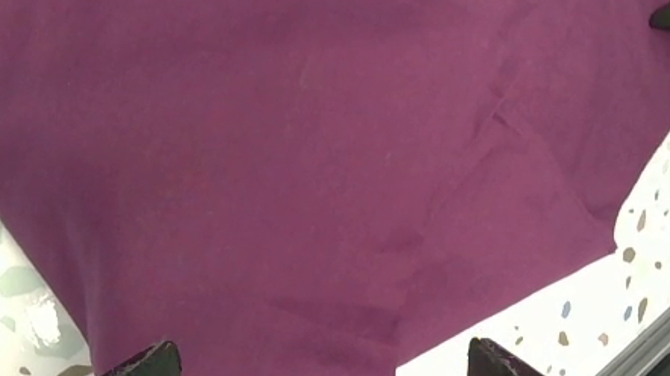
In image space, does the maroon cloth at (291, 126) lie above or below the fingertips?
above
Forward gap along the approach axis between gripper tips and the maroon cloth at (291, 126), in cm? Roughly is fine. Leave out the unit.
15
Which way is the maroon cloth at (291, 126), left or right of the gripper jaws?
left
